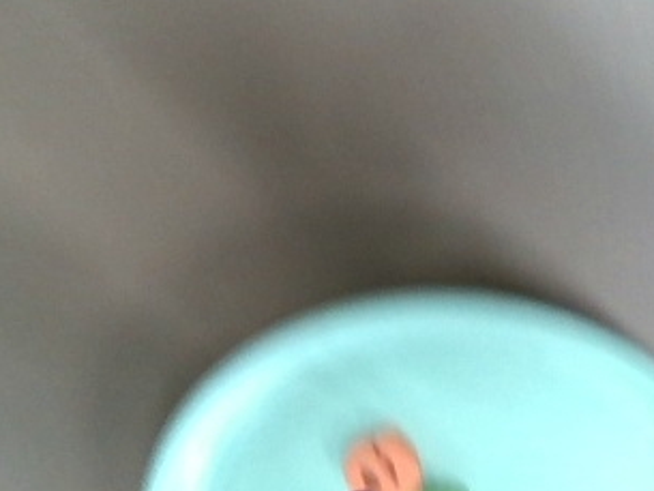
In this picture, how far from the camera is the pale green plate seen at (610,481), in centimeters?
roughly 26.8 cm
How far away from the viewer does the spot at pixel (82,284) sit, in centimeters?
roughly 27.0 cm
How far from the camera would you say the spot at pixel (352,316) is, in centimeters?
roughly 23.5 cm
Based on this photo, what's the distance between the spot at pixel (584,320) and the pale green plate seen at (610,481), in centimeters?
roughly 5.9 cm
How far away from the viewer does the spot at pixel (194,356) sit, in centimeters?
roughly 27.4 cm
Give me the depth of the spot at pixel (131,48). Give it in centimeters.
roughly 24.2 cm
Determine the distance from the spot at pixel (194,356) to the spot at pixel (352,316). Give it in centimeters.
roughly 6.6 cm
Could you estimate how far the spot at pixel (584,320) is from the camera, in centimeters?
roughly 25.3 cm
